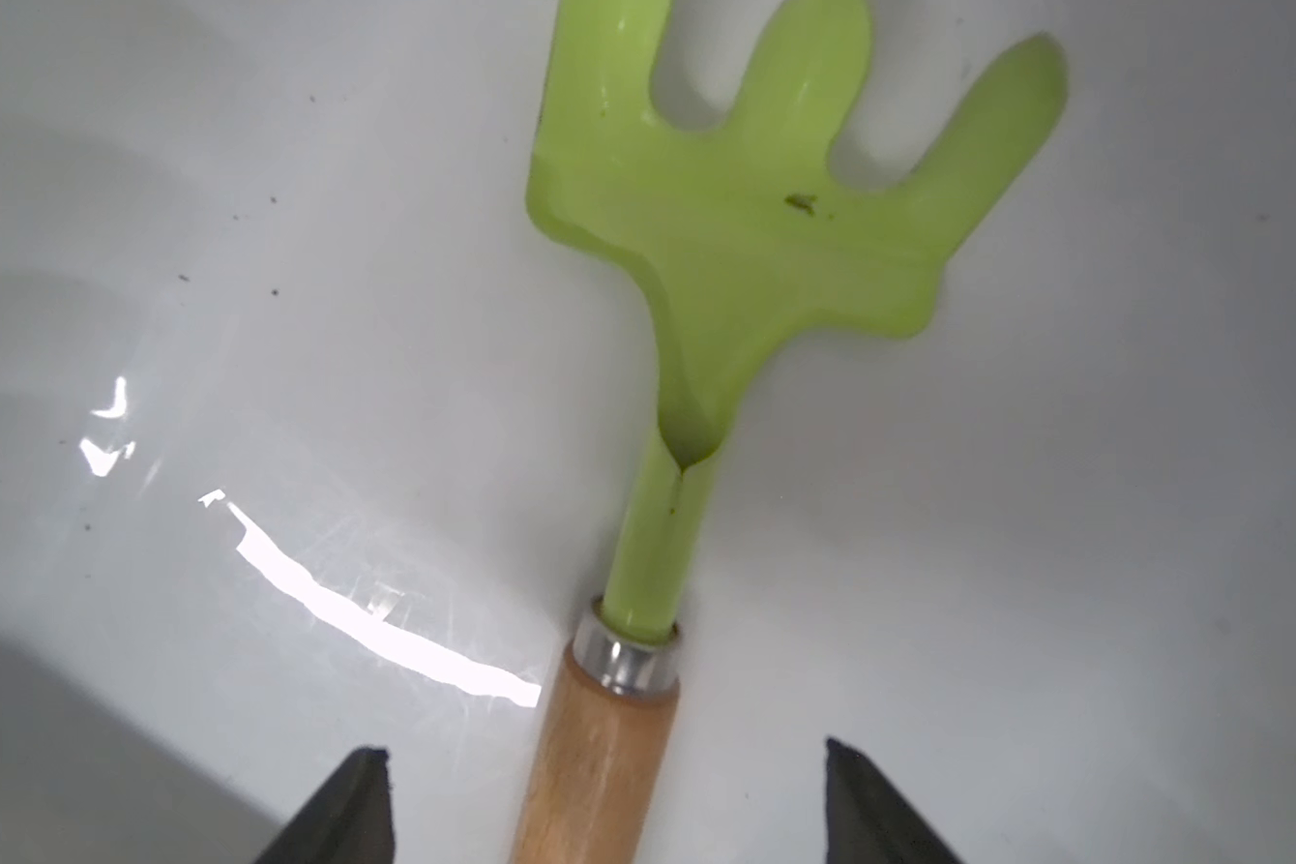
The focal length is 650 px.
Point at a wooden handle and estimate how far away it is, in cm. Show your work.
Pixel: (604, 731)
Edge pixels: (521, 814), (636, 846)
Size in pixels = sqrt((636 - 521)**2 + (846 - 814)**2) = 119 px
True size ~ 2.3 cm
Depth = focal length * true size / size in pixels = 650 * 2.3 / 119 = 12.6 cm
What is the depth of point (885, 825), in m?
0.076
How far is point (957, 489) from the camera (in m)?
0.126
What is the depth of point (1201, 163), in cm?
11.4
